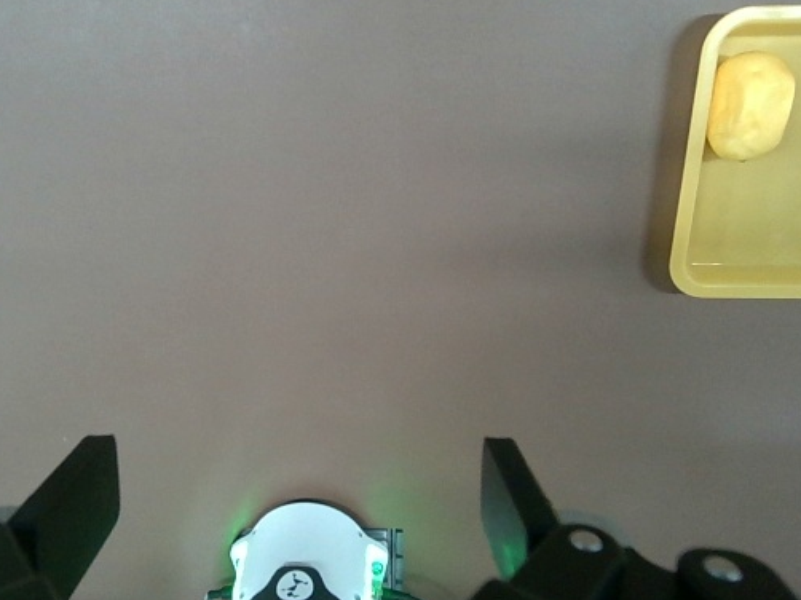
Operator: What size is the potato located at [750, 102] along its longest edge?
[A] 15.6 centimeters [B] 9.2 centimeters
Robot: B
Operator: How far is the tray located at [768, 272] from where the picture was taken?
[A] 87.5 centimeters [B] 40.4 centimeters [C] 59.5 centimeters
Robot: C
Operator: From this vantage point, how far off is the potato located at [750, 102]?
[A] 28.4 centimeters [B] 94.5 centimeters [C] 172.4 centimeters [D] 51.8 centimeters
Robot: D
